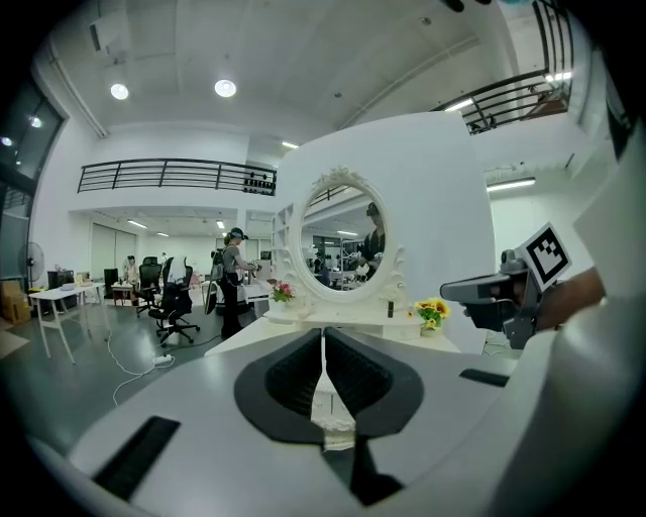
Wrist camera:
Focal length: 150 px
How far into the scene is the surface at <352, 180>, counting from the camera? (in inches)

28.9 inches.

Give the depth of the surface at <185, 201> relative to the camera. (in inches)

105.6 inches.

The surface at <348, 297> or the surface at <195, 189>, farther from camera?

The surface at <195, 189>.

